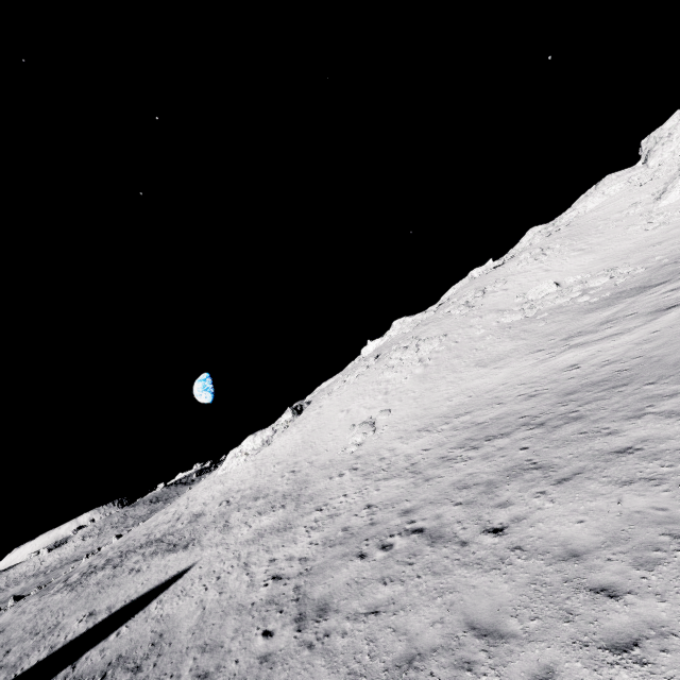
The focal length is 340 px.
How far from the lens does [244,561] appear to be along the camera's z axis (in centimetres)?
1827

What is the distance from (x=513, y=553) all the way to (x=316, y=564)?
27.4 ft

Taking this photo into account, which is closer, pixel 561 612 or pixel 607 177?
pixel 561 612

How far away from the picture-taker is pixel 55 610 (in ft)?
81.5

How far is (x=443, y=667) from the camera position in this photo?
648cm

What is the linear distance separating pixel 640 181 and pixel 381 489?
55376 mm

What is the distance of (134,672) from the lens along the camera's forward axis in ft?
43.4

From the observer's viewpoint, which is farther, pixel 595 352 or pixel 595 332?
pixel 595 332

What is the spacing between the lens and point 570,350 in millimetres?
19969

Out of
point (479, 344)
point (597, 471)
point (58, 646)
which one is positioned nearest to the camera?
point (597, 471)

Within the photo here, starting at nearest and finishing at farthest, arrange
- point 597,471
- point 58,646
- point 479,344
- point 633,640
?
point 633,640 < point 597,471 < point 58,646 < point 479,344

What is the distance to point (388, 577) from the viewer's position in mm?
10078

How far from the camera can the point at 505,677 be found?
571 centimetres

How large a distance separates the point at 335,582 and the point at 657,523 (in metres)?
9.19

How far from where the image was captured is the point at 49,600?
28.7 m

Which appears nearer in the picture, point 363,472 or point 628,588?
point 628,588

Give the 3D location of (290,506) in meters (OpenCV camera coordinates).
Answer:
(-3.31, 11.13, 22.75)

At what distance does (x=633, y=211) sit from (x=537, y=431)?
40.2 metres

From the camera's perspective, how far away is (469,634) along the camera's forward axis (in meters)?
6.82

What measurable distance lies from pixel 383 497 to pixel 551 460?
789 cm

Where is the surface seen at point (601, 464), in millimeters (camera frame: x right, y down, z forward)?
(7300, 3480, 9477)

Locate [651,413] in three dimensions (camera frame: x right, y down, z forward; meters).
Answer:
(9.46, 2.24, 10.31)

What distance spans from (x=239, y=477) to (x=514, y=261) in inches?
1757
